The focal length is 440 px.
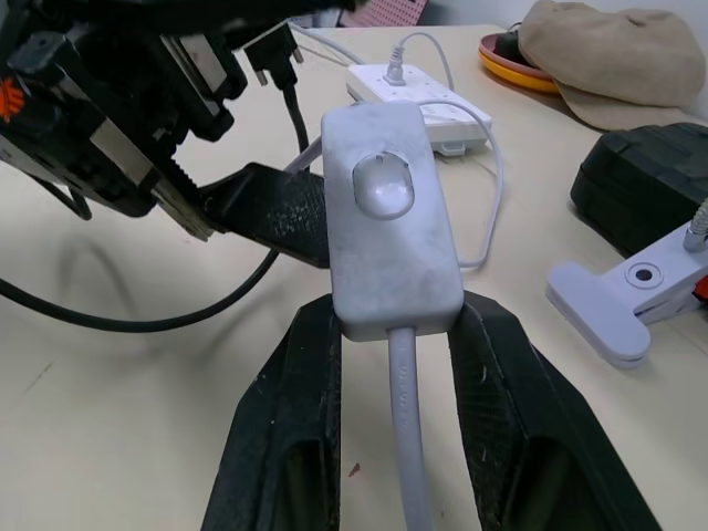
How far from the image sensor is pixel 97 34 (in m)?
0.102

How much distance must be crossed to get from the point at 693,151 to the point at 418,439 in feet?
1.170

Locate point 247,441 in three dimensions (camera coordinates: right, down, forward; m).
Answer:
(-0.014, 0.025, 0.061)

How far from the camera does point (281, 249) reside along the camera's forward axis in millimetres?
127

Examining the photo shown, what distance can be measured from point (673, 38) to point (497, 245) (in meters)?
0.408

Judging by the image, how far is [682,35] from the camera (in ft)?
1.649

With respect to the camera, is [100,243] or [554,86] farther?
[554,86]

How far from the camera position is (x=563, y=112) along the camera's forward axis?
0.520 m

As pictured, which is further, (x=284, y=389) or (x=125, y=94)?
(x=125, y=94)

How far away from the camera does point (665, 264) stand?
25.2cm

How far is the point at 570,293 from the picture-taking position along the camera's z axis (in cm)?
26.6

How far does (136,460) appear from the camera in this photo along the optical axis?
0.178m

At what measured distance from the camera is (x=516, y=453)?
6.1 centimetres

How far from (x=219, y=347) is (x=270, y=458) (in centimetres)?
17.3

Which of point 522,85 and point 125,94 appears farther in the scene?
point 522,85

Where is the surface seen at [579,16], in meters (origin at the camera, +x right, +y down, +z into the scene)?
(0.274, -0.296, 0.511)

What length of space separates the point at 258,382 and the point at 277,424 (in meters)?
0.010

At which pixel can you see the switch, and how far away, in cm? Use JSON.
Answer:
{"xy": [386, 217], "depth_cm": 9.2}
